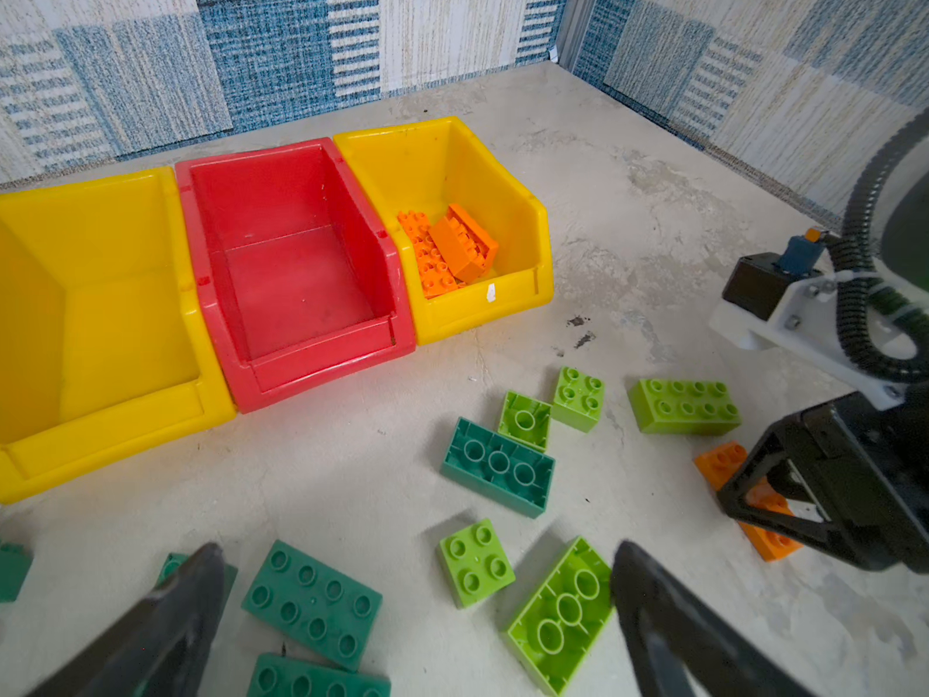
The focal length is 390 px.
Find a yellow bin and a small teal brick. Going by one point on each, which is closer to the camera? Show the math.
Yellow bin: at (71, 369), depth ≈ 27.6 cm
Small teal brick: at (301, 596), depth ≈ 19.7 cm
Compare the depths: 19.7 < 27.6
Answer: small teal brick
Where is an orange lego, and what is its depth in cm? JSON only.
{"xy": [717, 464], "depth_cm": 26.0}
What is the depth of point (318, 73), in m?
0.50
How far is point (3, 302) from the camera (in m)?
0.24
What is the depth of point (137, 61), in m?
0.40
